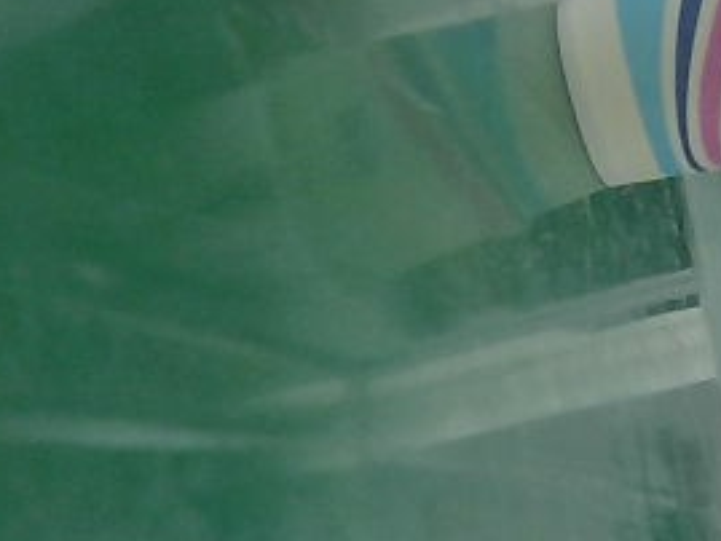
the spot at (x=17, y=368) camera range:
4.0 inches
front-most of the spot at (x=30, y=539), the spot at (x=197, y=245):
the spot at (x=30, y=539)
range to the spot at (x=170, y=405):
4.7 inches
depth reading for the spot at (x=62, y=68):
4.7 inches
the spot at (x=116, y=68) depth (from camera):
5.0 inches
